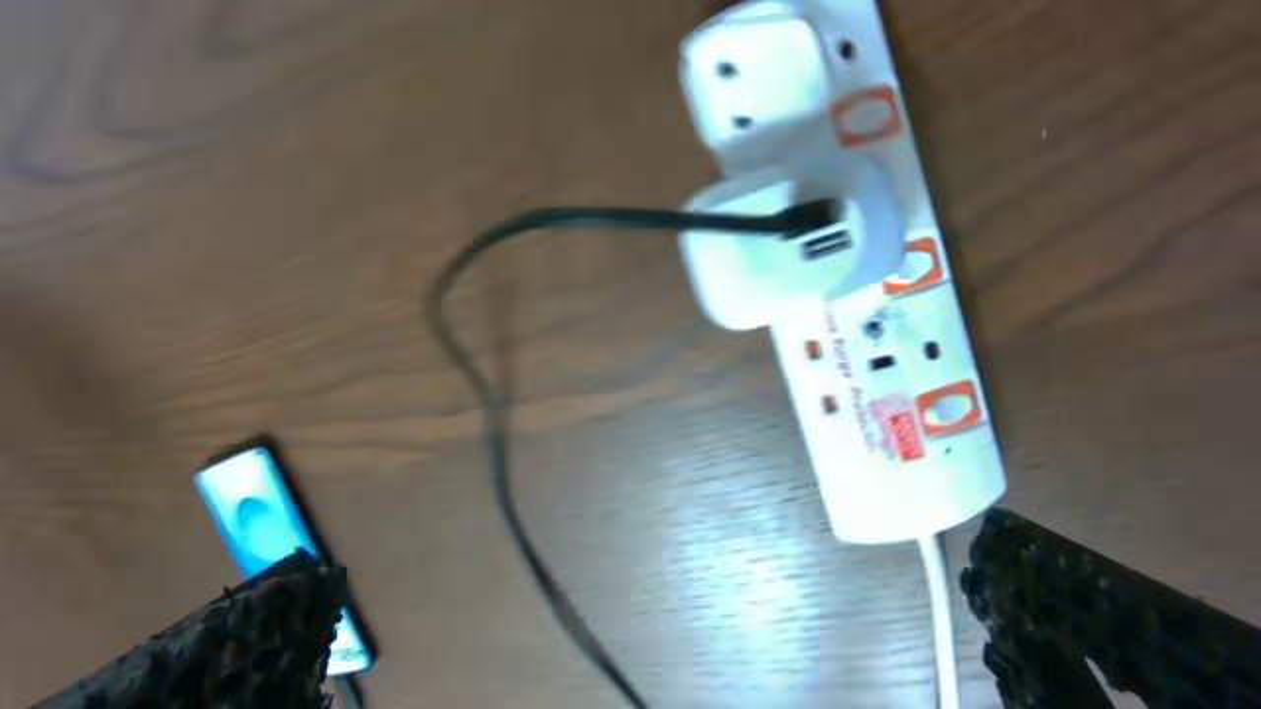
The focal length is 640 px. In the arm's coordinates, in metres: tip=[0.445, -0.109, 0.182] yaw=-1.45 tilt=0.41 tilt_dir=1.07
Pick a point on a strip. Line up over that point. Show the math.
Strip: at (877, 335)
Going straight down, the gripper lands at: (777, 351)
Offset right in the image ≈ 0.038 m
Offset up in the image ≈ 0.014 m
Image right, in the arm's axes = (cos(yaw), sin(yaw)) = (cos(-1.45), sin(-1.45)) = (0.121, -0.993)
Image up, in the arm's axes = (-sin(yaw), cos(yaw)) = (0.993, 0.121)
Move = offset right × image right + offset up × image up = 0.038 × (0.121, -0.993) + 0.014 × (0.993, 0.121) = (0.018, -0.036) m
New position = tip + move = (0.445, -0.109) + (0.018, -0.036) = (0.463, -0.145) m
Distance to move = √(0.018² + (-0.036)²) = 0.040 m
Lined up already (within 0.02 m)? 0.040 ≥ 0.02, so no
